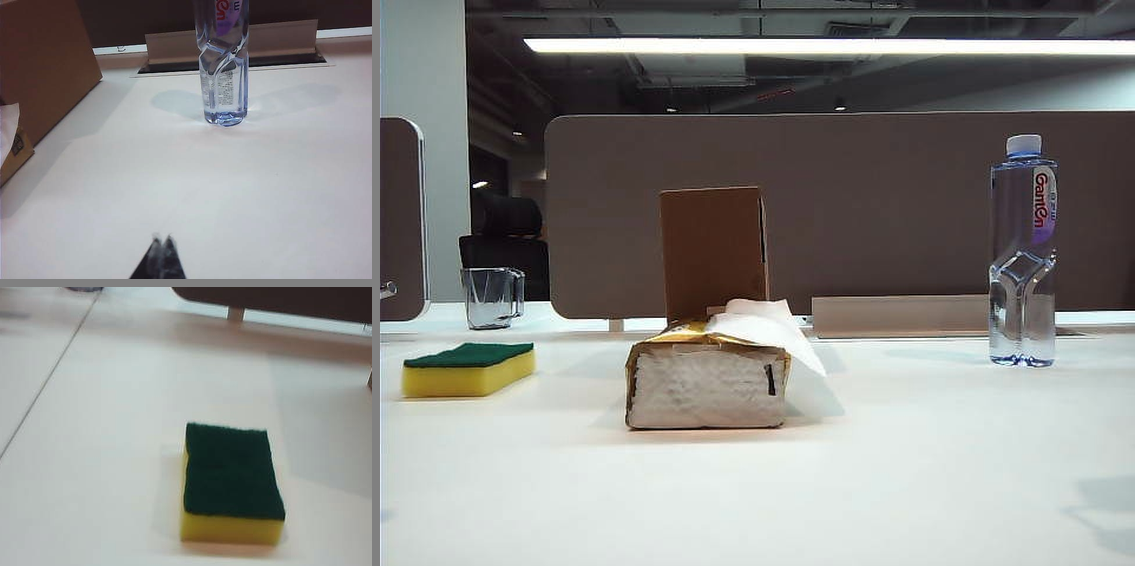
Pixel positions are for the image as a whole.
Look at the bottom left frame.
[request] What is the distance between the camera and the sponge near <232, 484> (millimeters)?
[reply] 308 mm.
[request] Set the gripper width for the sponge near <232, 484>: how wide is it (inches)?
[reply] My estimate is 2.7 in.
